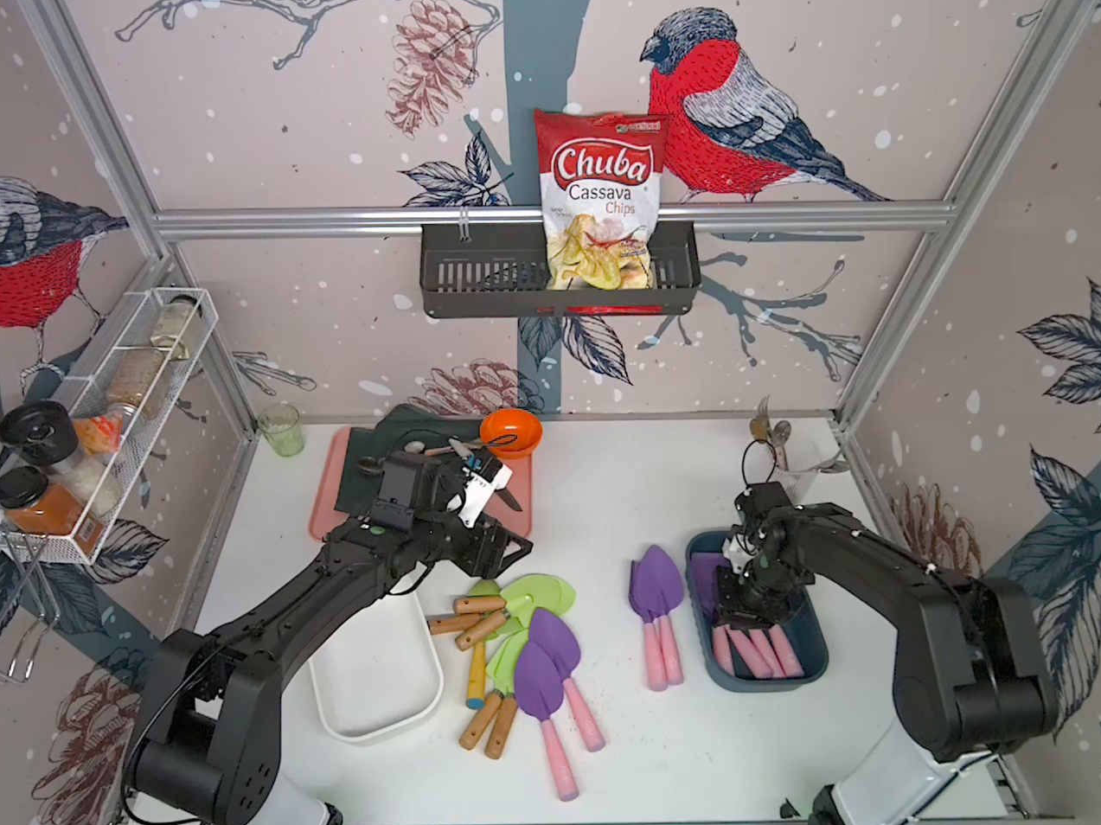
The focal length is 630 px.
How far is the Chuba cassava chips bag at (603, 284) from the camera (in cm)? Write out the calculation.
Edges: (553, 284), (653, 285)
Actual size ≈ 14.2 cm
Apparent size = √((653 - 553)² + (285 - 284)²) = 100 px
Distance from the camera = focal length · actual size / apparent size = 630 · 14.2 / 100 = 89.5 cm
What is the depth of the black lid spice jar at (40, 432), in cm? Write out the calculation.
Edges: (14, 406), (66, 458)
Actual size ≈ 7.5 cm
Apparent size = √((66 - 14)² + (458 - 406)²) = 74 px
Distance from the camera = focal length · actual size / apparent size = 630 · 7.5 / 74 = 63.9 cm
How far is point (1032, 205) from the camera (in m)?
0.82
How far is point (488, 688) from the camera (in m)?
0.89
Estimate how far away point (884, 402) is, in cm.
118.8
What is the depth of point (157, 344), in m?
0.85
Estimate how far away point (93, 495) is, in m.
0.67
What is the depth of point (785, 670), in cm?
87.9
